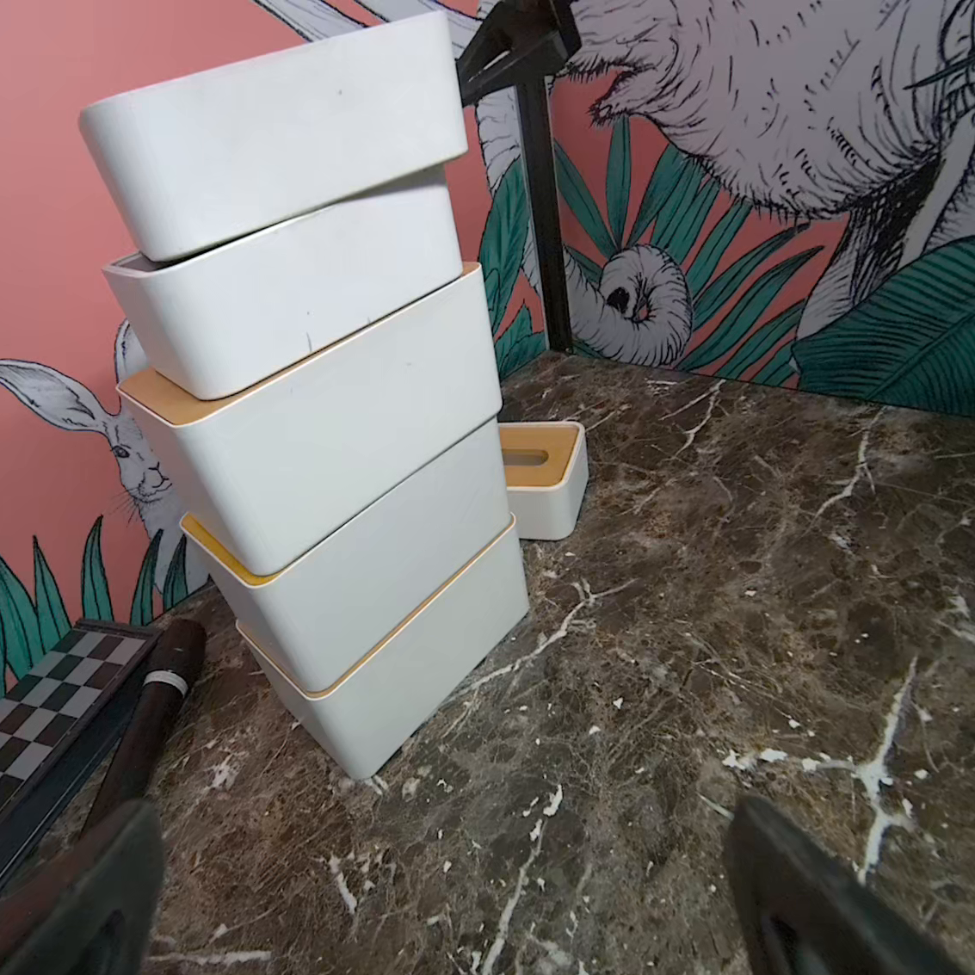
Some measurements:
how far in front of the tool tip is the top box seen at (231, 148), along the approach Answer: 0.226 m
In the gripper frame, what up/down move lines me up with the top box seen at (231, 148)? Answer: up 0.102 m
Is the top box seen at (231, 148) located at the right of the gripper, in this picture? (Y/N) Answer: N
